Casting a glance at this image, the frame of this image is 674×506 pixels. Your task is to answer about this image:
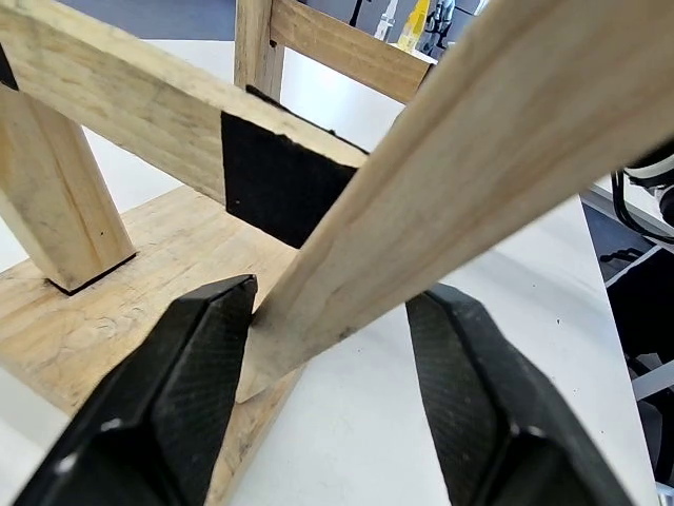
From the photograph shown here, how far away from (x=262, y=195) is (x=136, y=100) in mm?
36

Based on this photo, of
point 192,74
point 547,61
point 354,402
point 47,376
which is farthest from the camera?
point 354,402

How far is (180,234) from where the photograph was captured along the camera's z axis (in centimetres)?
20.2

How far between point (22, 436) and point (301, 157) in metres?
0.16

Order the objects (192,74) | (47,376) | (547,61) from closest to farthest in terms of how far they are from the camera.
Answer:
(547,61) → (192,74) → (47,376)

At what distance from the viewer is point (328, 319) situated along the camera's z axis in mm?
78

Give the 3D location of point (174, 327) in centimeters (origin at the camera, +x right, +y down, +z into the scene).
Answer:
(-3.2, 1.2, 6.4)

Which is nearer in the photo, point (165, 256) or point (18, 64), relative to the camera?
point (18, 64)

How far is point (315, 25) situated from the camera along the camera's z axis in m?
0.21

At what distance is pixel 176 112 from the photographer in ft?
0.24

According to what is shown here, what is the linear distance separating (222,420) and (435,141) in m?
0.07

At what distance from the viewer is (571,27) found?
0.117 ft

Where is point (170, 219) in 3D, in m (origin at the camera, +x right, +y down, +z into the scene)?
(-0.108, -0.032, 0.208)

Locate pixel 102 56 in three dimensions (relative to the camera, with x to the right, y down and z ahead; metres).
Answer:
(-0.052, -0.047, 0.070)

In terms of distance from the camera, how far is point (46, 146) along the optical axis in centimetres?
11.8

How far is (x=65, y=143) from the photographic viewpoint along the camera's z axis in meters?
0.12

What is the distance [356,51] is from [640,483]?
346 millimetres

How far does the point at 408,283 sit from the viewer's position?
0.204 feet

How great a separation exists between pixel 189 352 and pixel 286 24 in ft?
0.76

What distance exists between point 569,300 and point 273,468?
341 mm

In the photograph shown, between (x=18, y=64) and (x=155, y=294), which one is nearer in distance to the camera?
(x=18, y=64)

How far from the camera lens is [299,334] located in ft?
0.28

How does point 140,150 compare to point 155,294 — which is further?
point 155,294
